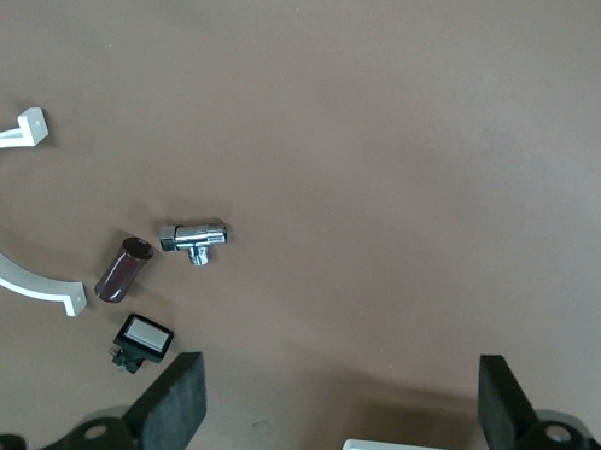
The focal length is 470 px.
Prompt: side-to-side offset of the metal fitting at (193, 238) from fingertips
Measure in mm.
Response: left by 155

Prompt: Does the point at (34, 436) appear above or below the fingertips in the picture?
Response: below

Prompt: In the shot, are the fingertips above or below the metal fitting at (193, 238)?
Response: below

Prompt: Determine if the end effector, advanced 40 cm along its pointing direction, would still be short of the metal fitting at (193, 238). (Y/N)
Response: N

